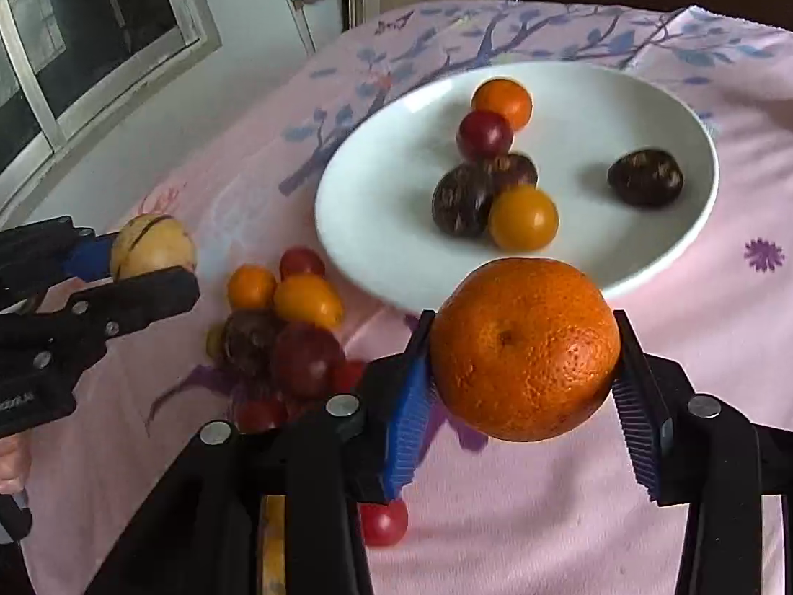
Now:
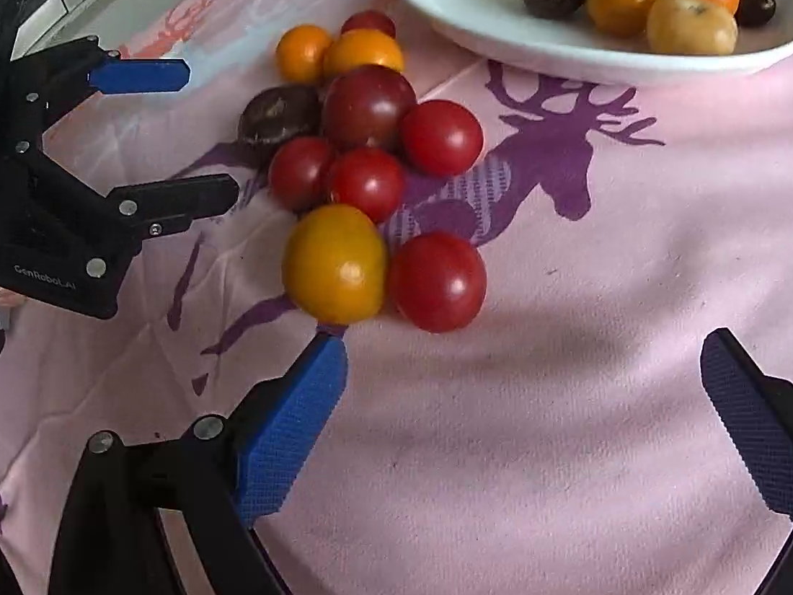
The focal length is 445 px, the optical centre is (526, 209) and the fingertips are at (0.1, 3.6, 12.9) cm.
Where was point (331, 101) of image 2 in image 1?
[276, 358]
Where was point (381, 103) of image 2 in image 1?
[315, 362]
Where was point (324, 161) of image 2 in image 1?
[277, 417]
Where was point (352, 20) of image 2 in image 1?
[288, 257]
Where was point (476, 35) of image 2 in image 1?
[386, 289]
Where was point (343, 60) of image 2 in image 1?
[284, 307]
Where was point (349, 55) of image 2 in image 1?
[287, 304]
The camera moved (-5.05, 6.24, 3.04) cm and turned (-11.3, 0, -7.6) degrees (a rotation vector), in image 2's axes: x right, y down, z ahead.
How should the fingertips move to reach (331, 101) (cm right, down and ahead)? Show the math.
Match in image 1: (276, 358)
Lens distortion: too large to triangulate
Depth by eye ≈ 15.8 cm
Right of the camera ≈ -7.6 cm
Down from the camera ≈ -4.2 cm
Offset = (right, down, depth) - fingertips = (-7.6, -4.2, 15.8) - (0.1, 3.6, 12.9) = (-7.7, -7.8, 2.9) cm
Between the fingers? no
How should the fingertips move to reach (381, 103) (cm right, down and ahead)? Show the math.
Match in image 1: (315, 362)
Lens distortion: too large to triangulate
Depth by eye ≈ 15.8 cm
Right of the camera ≈ -5.5 cm
Down from the camera ≈ -4.0 cm
Offset = (right, down, depth) - fingertips = (-5.5, -4.0, 15.8) - (0.1, 3.6, 12.9) = (-5.6, -7.6, 2.9) cm
Between the fingers? no
